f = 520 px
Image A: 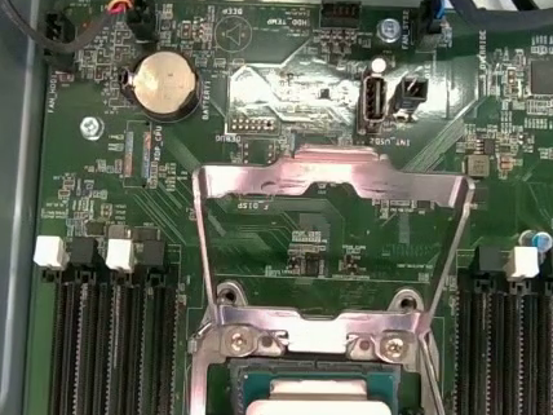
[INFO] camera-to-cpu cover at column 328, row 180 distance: 163 millimeters
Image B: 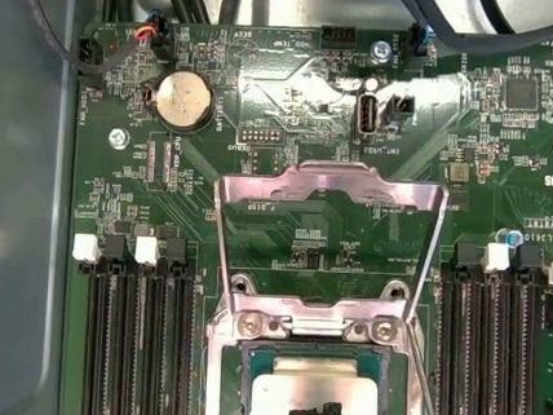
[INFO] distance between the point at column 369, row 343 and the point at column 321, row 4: 131 millimeters
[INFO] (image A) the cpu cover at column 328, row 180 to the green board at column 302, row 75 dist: 35 millimeters
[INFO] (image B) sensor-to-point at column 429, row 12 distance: 158 millimeters
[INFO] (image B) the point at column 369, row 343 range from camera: 175 millimeters
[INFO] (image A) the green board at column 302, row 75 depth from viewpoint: 166 millimeters
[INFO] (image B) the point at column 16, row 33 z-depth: 154 millimeters
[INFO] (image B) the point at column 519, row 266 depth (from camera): 164 millimeters
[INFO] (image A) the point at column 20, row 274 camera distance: 158 millimeters
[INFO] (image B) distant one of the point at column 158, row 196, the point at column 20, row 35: the point at column 158, row 196
